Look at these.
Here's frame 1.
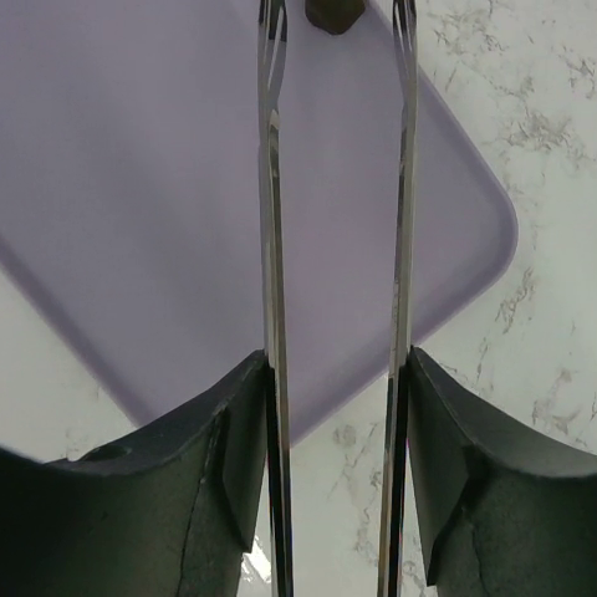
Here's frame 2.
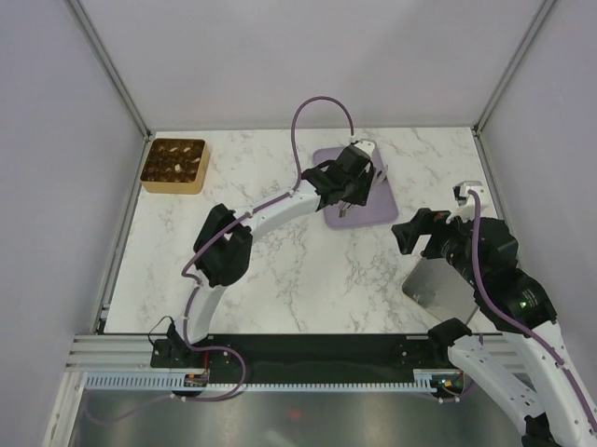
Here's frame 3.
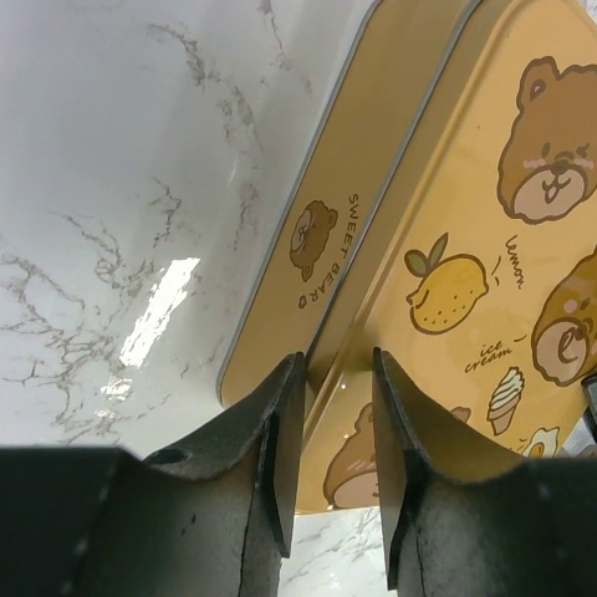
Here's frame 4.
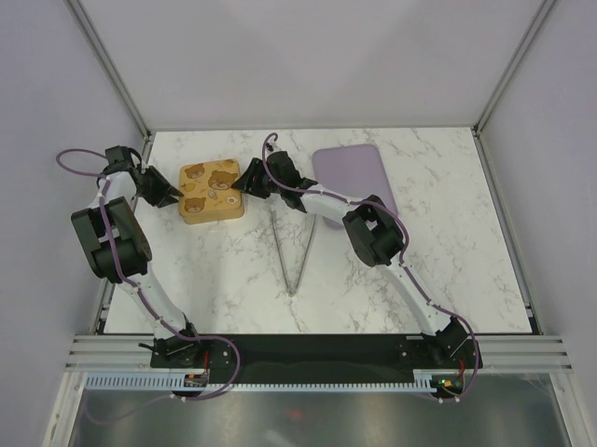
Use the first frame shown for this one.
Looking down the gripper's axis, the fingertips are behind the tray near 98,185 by 11.3 cm.
